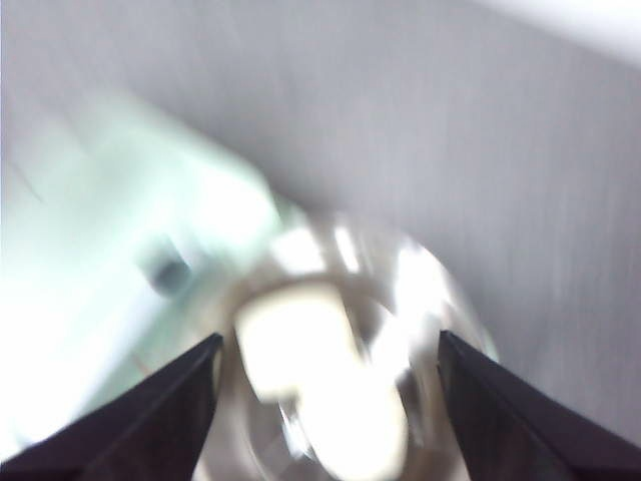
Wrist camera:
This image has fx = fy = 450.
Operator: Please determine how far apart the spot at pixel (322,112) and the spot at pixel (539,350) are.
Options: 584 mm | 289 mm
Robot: 289 mm
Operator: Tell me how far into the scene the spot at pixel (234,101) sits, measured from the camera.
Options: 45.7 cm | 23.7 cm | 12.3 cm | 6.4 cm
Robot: 45.7 cm
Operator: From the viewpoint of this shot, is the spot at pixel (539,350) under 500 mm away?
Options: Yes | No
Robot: Yes
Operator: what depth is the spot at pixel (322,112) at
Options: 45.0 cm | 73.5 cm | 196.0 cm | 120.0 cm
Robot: 45.0 cm
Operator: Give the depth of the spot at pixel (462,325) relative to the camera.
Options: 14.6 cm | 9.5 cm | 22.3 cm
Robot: 22.3 cm
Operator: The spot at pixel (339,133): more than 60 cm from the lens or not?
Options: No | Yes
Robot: No
